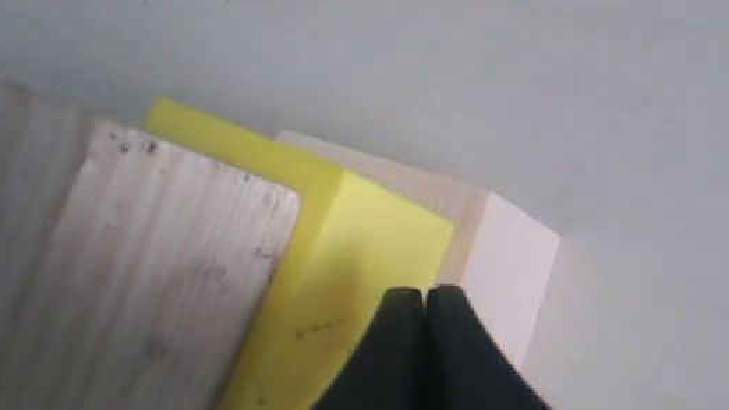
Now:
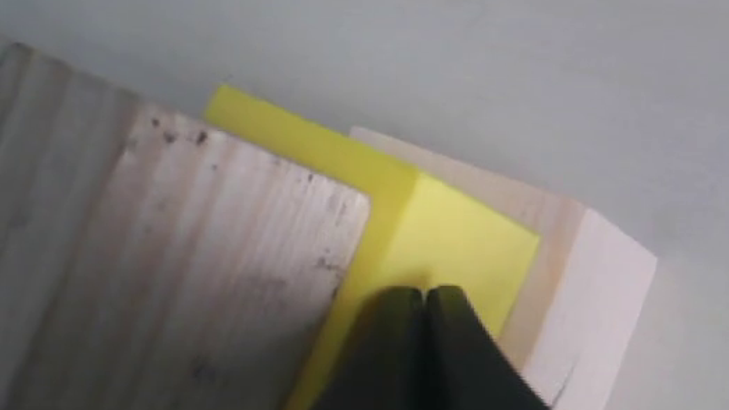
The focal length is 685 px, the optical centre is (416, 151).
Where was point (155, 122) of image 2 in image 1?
[112, 135]
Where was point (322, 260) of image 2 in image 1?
[259, 249]
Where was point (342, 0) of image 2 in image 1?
[265, 8]
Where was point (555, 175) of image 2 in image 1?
[469, 166]
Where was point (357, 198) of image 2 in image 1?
[288, 195]
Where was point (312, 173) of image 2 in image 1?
[248, 174]
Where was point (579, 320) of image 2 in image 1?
[489, 293]
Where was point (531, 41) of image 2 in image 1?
[444, 44]
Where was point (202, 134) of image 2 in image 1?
[152, 144]
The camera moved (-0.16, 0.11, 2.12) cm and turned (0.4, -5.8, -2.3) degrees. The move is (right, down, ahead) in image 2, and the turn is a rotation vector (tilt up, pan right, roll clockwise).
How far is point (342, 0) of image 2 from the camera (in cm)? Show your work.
In image 1: (265, 8)
Lens distortion: small
Without the rotation = (265, 8) rotated by (-0.4, 5.8, 2.3) degrees = (342, 11)
Shift in y = 11 - 0 = 11 px
Pixels from centre = 11 - 151 = -140 px
Depth = (focal length * move down - pixels from centre * move ahead) / shift = (685 * 0.11 - (-140) * 2.12) / 11 = (75.35 - (-296.8)) / 11 = 372.15 / 11 = 33.8 cm
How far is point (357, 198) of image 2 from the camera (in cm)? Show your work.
In image 1: (288, 195)
Lens distortion: small
Without the rotation = (288, 195) rotated by (-0.4, 5.8, 2.3) degrees = (357, 195)
Shift in y = 195 - 198 = -3 px, too small to triangulate
Depth by eye: about 11.7 cm
